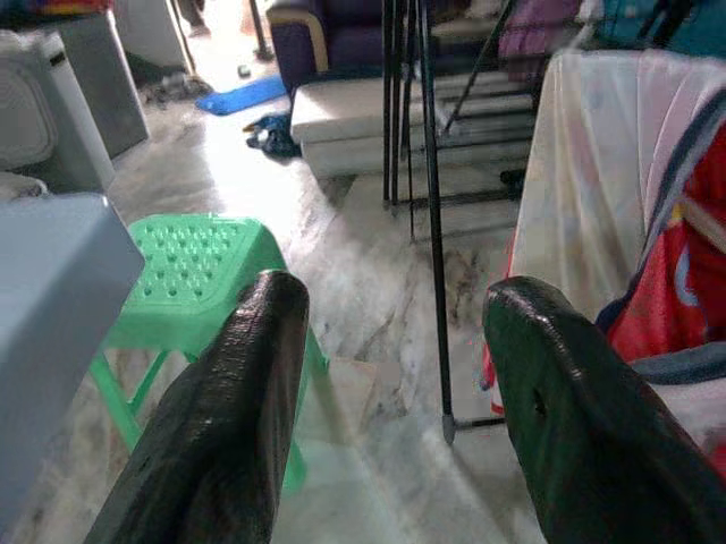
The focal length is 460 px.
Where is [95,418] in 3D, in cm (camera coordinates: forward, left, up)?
(92.7, 55.4, -30.3)

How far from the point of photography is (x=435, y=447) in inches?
32.03

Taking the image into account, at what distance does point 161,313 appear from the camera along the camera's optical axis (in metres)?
0.57

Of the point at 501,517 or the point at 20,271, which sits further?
the point at 501,517

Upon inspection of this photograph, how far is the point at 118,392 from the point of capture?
0.74m

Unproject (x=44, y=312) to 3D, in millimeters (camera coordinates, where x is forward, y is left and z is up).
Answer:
(179, 127, -17)

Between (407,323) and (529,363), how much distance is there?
38.05 inches

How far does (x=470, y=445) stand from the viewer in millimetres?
810

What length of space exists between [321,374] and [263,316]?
89.8 cm

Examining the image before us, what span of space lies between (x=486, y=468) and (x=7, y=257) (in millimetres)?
766

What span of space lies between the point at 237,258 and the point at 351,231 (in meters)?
0.69

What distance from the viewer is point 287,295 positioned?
0.290 feet

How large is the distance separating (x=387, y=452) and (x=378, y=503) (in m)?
0.09

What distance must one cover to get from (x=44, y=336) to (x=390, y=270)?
1014 mm

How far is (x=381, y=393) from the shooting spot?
0.91 metres

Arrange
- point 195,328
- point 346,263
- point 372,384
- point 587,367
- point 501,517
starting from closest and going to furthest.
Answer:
point 587,367, point 195,328, point 501,517, point 372,384, point 346,263

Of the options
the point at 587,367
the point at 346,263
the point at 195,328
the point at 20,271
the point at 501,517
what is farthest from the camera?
the point at 346,263

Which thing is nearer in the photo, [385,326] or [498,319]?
[498,319]

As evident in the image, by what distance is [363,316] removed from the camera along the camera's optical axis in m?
1.06

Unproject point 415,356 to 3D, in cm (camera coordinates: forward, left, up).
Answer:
(96.5, -10.1, -18.2)

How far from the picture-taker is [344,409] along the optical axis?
0.89 m

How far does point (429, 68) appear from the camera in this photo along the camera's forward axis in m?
0.65

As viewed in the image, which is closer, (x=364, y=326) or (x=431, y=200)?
(x=431, y=200)
